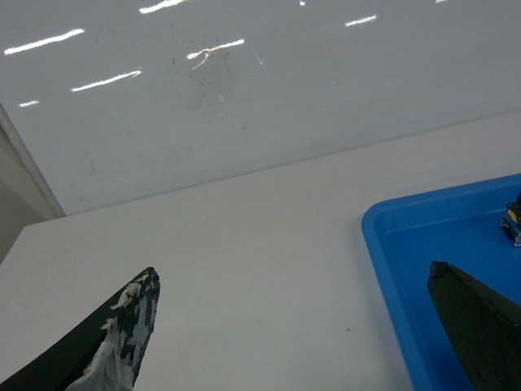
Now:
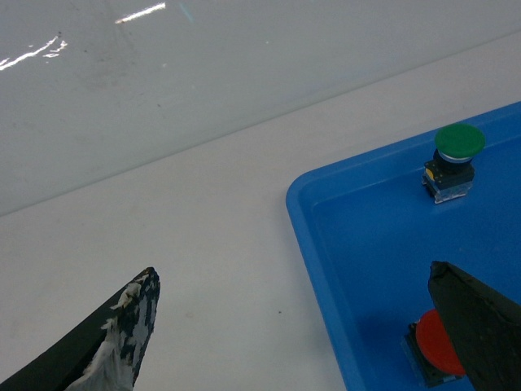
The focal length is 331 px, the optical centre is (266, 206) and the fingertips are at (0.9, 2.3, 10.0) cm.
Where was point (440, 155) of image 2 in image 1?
out of view
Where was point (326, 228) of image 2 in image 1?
[399, 256]
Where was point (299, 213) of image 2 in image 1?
[375, 238]
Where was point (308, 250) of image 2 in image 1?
[385, 273]
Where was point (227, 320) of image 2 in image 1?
[295, 331]
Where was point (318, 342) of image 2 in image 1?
[389, 364]
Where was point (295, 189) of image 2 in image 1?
[370, 215]
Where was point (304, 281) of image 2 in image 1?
[376, 302]
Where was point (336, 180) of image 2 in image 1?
[412, 211]
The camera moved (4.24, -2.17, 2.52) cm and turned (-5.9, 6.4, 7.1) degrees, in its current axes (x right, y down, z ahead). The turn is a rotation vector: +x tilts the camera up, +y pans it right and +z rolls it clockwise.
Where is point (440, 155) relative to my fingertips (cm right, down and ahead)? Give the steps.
In image 1: out of view, so can't triangulate
Depth ≈ 28.5 cm
Right of the camera ≈ 15.2 cm
Down from the camera ≈ -4.5 cm
Offset = (right, down, depth) - fingertips = (15.2, -4.5, 28.5) - (0.9, 2.3, 10.0) = (14.3, -6.8, 18.5) cm
If I closed now, would that point be between the fingertips? no
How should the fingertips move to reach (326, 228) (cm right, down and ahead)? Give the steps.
In image 1: (399, 256)
Lens distortion: small
Corrected for the turn = (399, 256) rotated by (5.9, -6.4, -7.1) degrees = (360, 207)
Parallax in x = 360 - 326 = 34 px
Pixels from centre = 360 - 266 = 94 px
Depth = (focal length * move right - pixels from centre * move ahead) / parallax = (331 * 4.24 - 94 * 2.52) / 34 = (1403.44 - 236.88) / 34 = 1166.56 / 34 = 34.3 cm
Right of the camera = (x - centre x) * depth / focal length = (326 - 266) * 34.3 / 331 = 6.2 cm
Down from the camera = (y - centre y) * depth / focal length = (228 - 206) * 34.3 / 331 = 2.3 cm
Offset = (right, down, depth) - fingertips = (6.2, 2.3, 34.3) - (0.9, 2.3, 10.0) = (5.3, 0.0, 24.3) cm
If I closed now, would that point be between the fingertips? no
